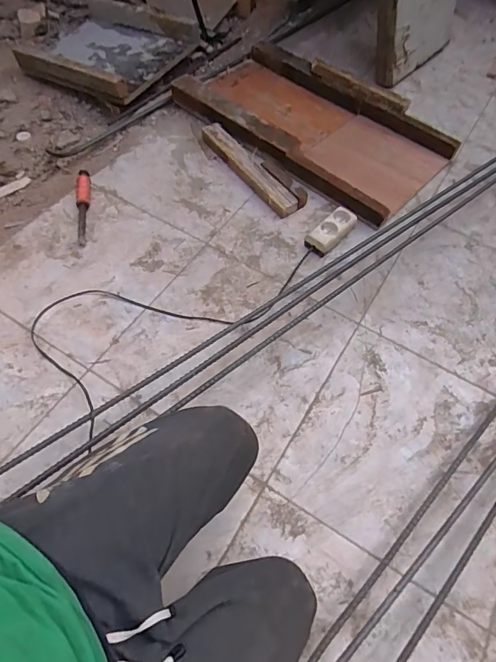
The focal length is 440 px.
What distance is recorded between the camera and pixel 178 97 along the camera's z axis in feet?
4.24

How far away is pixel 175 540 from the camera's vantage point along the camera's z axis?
0.51 m

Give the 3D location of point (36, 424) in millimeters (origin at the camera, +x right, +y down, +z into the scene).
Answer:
(-382, 169, 792)

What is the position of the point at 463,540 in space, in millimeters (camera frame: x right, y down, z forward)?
(369, 360, 752)

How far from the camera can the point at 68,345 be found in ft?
2.87

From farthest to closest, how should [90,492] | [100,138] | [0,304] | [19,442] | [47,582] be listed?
[100,138]
[0,304]
[19,442]
[90,492]
[47,582]

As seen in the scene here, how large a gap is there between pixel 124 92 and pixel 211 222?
554 millimetres

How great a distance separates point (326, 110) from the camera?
132.5 cm

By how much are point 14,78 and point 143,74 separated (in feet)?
1.54

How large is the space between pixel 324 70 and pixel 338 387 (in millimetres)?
1023

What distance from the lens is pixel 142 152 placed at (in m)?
1.21

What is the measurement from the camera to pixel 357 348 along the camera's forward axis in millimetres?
921

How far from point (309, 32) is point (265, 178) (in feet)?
2.80

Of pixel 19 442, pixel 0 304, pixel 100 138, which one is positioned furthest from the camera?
pixel 100 138

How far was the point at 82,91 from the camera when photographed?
1393mm

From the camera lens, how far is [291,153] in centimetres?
114.6

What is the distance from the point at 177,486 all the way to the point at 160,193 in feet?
2.66

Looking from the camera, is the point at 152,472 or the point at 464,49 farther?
the point at 464,49

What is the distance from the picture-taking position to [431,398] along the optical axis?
0.87 metres

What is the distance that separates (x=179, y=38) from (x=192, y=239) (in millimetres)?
872

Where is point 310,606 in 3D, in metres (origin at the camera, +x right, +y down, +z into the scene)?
(0.083, 0.367, 0.584)

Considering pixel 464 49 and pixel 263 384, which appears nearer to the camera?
pixel 263 384

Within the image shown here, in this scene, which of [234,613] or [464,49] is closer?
[234,613]
